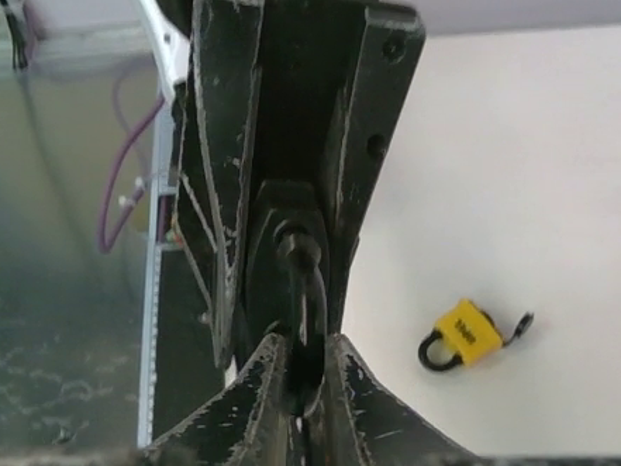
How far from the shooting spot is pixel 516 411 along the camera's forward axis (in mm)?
470

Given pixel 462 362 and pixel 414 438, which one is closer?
pixel 414 438

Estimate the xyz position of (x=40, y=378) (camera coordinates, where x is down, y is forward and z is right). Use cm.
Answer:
(12.0, 49.3, -22.4)

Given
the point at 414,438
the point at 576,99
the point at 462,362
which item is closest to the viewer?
the point at 414,438

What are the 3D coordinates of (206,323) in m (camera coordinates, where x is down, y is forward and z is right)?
(0.078, 0.517, -0.089)

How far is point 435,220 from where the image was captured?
1.920ft

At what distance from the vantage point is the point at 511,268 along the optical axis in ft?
1.807

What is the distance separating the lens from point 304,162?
9.03 inches

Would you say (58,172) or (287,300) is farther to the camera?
(58,172)

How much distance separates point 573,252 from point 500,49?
295 millimetres

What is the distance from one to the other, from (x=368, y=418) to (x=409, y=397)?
40.9cm

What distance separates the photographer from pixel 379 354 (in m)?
0.502

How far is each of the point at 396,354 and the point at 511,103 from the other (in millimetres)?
337

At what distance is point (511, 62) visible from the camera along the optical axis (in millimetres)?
721

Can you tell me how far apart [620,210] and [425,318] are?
0.232m

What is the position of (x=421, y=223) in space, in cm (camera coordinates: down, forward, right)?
(-0.9, 58.4, 10.6)

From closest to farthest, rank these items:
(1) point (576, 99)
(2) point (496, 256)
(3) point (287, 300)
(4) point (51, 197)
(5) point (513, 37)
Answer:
(3) point (287, 300), (2) point (496, 256), (4) point (51, 197), (1) point (576, 99), (5) point (513, 37)

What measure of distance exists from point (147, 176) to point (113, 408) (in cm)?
24.9

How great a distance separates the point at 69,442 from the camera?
46.0cm

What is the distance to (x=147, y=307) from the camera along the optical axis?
53.2cm

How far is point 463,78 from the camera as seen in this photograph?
0.707 meters

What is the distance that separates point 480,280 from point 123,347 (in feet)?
1.045
